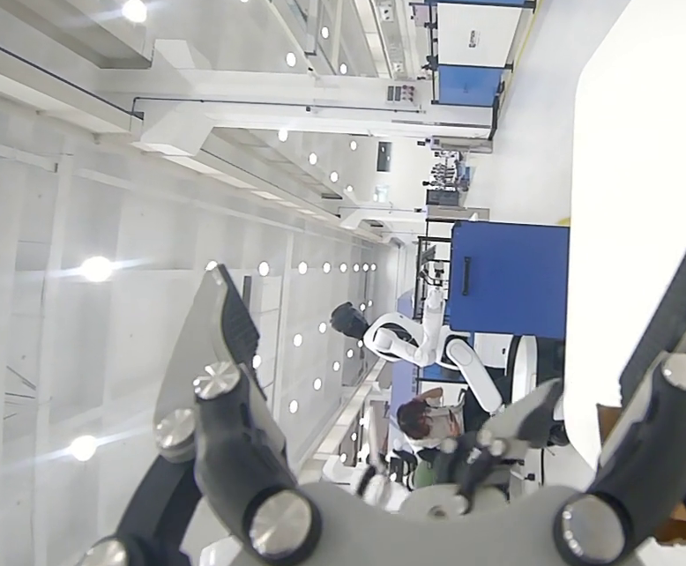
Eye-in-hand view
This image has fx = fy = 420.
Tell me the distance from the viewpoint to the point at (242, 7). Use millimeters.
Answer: I'd estimate 5455 mm.
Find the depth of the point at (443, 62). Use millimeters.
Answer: Approximately 4815 mm.
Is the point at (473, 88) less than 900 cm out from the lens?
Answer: Yes.
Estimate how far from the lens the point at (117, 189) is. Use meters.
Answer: 5.132 m, roughly.
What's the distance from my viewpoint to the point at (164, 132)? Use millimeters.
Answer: Approximately 5108 mm.
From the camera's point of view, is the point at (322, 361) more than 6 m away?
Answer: Yes.
